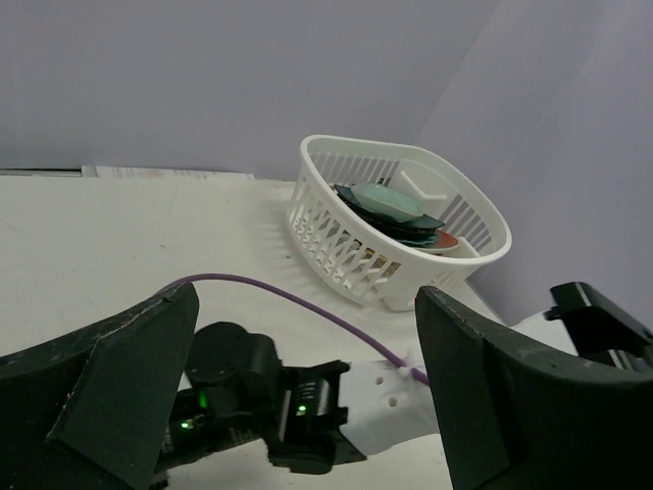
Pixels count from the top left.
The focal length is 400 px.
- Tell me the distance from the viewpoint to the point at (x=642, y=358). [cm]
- Somewhere near 27.5 cm.
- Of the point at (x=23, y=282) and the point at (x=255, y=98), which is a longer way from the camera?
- The point at (x=255, y=98) is the more distant one.
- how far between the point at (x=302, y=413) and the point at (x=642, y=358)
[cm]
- Roughly 24.8 cm.
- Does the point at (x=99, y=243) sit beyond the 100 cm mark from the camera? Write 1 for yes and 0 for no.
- 0
